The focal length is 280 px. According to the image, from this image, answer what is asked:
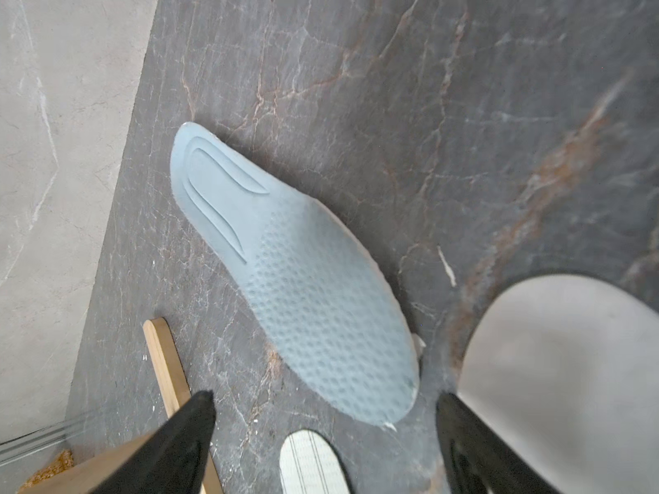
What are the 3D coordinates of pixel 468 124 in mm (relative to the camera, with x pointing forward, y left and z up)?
(103, -52, 43)

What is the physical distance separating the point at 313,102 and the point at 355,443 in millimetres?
166

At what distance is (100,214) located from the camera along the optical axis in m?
0.406

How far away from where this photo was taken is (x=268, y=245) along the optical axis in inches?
6.56

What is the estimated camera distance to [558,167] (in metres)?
0.087

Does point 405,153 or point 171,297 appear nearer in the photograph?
point 405,153

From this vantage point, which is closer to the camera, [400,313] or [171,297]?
[400,313]

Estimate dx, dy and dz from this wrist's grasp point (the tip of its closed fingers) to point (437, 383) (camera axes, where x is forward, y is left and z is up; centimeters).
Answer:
(1.7, -4.3, -0.1)

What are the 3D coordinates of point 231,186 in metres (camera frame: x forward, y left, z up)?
(0.187, 0.066, 0.038)

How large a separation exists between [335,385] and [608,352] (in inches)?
4.08

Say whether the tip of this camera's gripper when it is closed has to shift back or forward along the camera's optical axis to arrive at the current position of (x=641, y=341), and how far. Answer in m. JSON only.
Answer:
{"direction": "back", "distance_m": 0.019}

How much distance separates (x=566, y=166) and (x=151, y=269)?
0.345 m

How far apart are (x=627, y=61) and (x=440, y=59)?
5.4 cm

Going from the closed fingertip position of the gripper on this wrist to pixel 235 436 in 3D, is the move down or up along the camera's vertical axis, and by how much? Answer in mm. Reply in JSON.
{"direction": "down", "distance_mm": 79}

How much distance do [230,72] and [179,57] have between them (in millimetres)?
91

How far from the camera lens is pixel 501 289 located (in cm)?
9.8

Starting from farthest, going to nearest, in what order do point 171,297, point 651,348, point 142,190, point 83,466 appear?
point 142,190, point 171,297, point 83,466, point 651,348

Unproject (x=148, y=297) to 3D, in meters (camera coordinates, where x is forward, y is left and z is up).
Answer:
(0.305, 0.200, -0.052)

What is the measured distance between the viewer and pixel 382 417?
122 millimetres

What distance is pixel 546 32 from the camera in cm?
8.9

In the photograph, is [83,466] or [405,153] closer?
[405,153]

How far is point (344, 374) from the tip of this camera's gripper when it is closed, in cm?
4.1

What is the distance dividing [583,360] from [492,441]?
4.1 centimetres

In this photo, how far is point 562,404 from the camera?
0.087 metres

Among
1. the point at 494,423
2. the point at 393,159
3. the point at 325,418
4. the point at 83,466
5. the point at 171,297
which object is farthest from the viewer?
the point at 171,297

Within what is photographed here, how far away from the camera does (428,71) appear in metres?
0.112

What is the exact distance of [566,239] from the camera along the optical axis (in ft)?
0.283
